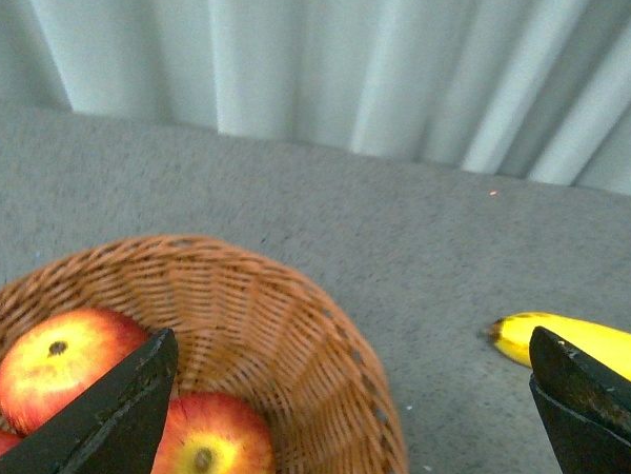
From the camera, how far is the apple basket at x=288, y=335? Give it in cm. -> approx. 24.5 centimetres
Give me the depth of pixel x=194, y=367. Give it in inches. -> approx. 10.1 inches
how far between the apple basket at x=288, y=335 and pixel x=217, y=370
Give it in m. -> approx. 0.053 metres
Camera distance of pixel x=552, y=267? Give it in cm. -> approx. 36.5 centimetres
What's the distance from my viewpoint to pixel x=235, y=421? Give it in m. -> approx. 0.187 metres
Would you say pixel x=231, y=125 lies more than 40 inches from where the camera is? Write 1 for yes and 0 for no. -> 0
